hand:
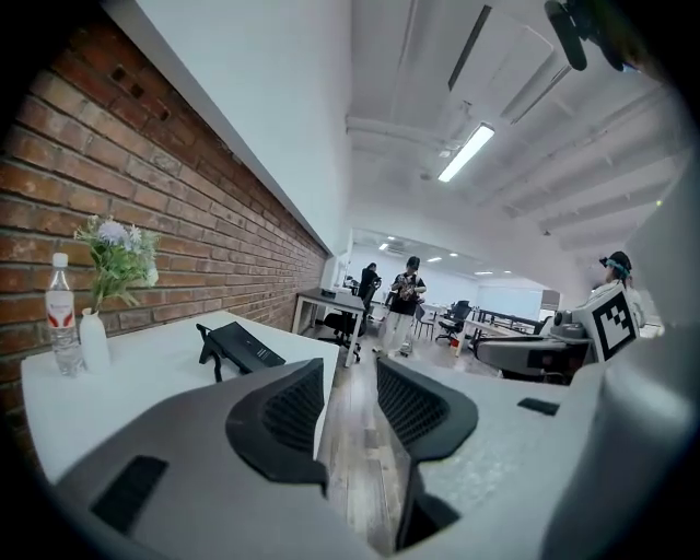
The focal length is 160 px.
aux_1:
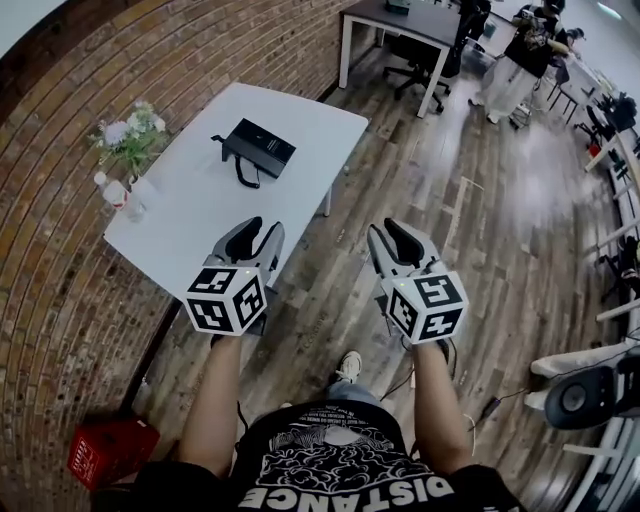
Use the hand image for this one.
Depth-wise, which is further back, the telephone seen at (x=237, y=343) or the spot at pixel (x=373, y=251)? the spot at pixel (x=373, y=251)
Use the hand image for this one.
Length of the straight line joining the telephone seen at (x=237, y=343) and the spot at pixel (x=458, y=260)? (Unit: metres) around 5.40 meters
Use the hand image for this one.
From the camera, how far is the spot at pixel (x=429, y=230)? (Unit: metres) around 3.21 meters
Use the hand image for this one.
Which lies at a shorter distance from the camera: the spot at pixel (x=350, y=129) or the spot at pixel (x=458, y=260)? the spot at pixel (x=350, y=129)
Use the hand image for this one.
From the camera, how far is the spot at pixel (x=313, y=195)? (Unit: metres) around 1.26 meters
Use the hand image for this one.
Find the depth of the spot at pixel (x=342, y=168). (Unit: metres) around 2.03 meters
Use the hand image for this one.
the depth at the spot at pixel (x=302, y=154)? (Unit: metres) around 0.86 meters
